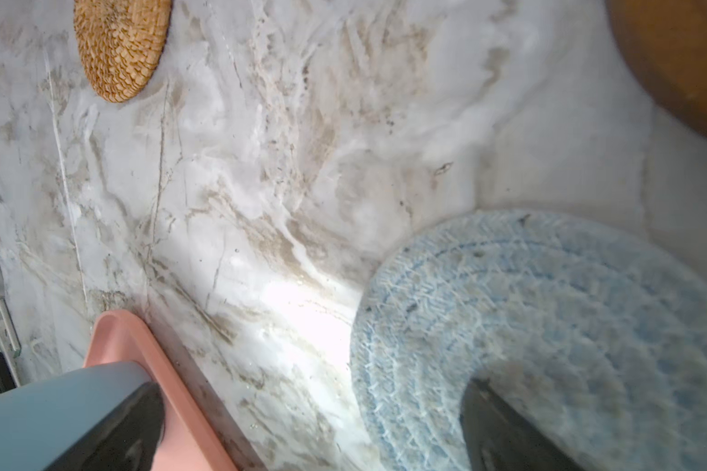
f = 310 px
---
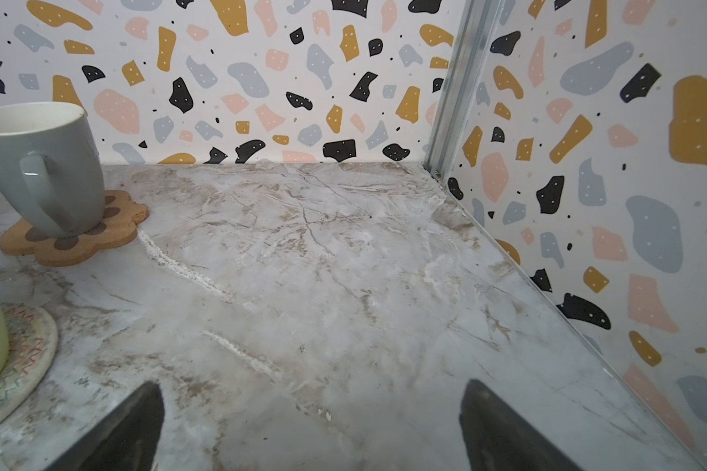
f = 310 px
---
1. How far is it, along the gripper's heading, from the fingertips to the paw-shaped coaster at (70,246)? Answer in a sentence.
Along the gripper's pointing direction, the paw-shaped coaster at (70,246) lies ahead of the fingertips by 188 millimetres.
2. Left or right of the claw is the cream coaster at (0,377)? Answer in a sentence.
Relative to the end effector, the cream coaster at (0,377) falls on the left.
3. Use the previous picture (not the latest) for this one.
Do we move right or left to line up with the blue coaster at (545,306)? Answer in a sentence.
To bring the tool in line with the blue coaster at (545,306), nudge it right.
